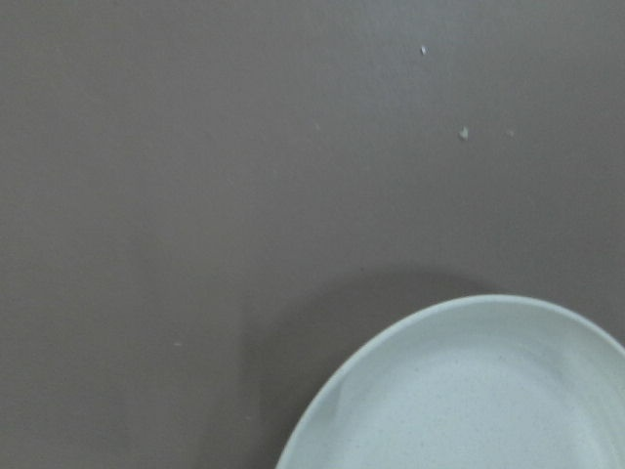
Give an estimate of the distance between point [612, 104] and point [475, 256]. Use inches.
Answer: Approximately 5.3 in.
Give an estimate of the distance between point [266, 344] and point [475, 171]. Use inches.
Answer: Approximately 5.3 in.
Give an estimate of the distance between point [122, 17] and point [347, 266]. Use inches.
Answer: Approximately 5.7 in.
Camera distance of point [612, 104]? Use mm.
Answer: Approximately 263 mm.
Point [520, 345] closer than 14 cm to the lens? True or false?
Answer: false
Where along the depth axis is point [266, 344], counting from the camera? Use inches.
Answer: It's about 7.4 in away.
